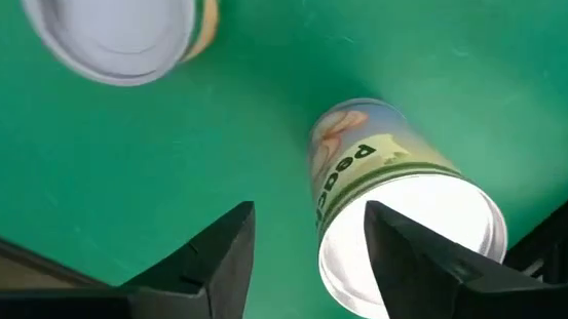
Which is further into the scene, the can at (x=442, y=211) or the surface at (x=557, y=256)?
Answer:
The surface at (x=557, y=256).
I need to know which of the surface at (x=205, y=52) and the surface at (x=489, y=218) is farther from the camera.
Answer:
The surface at (x=205, y=52).
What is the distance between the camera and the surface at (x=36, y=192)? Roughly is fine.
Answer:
10 inches.
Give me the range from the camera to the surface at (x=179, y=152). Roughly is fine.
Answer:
9 inches.
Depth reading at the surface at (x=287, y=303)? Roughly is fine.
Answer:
11 inches.
